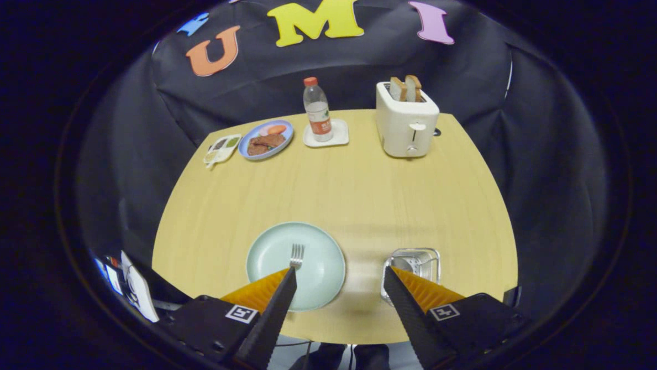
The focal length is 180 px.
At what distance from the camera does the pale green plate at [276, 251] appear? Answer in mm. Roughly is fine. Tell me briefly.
In camera coordinates, the pale green plate at [276, 251] has a depth of 331 millimetres.
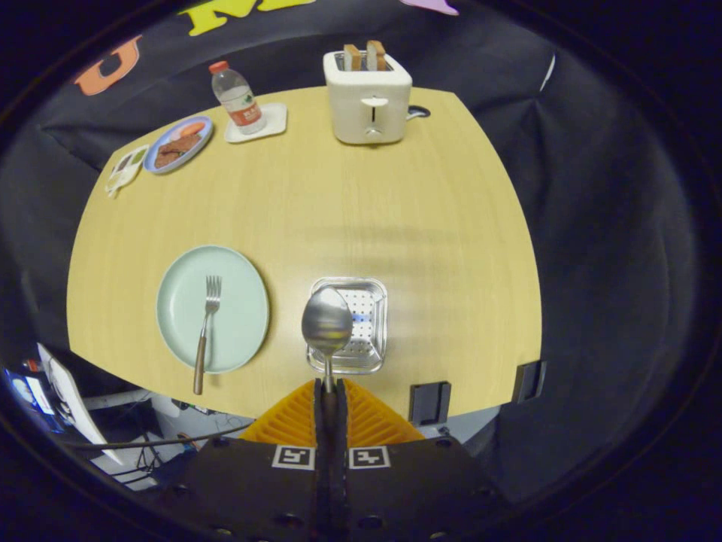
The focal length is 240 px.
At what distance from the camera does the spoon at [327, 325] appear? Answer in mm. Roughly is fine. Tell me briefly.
In camera coordinates, the spoon at [327, 325] has a depth of 161 millimetres.
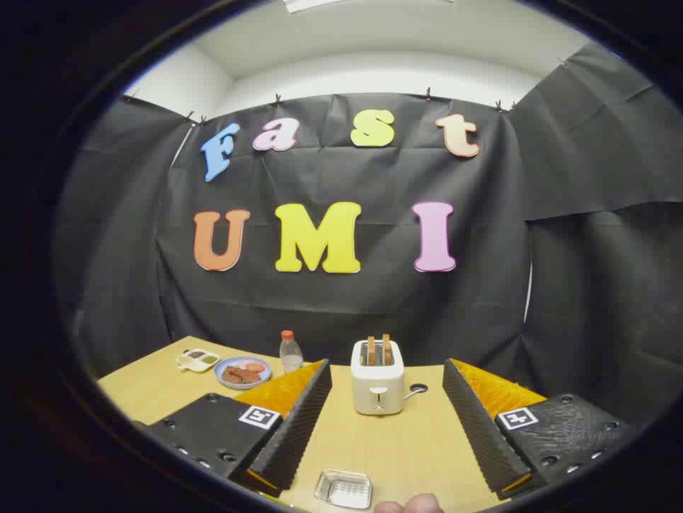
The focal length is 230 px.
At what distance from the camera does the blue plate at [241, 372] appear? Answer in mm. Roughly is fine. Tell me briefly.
In camera coordinates, the blue plate at [241, 372] has a depth of 591 millimetres.
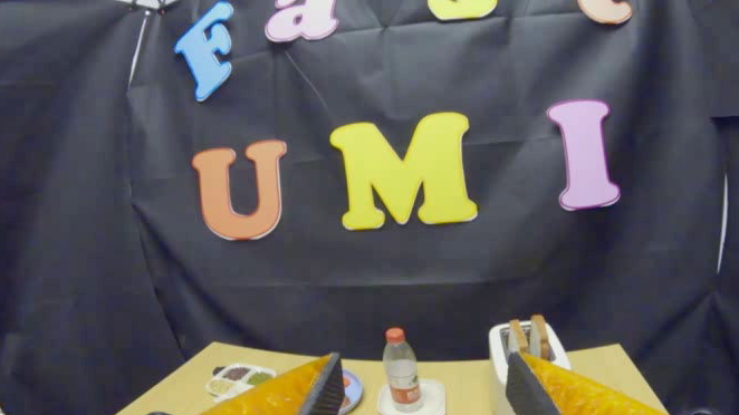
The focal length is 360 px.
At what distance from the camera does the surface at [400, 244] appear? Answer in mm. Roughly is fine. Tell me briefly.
In camera coordinates, the surface at [400, 244] has a depth of 890 millimetres.
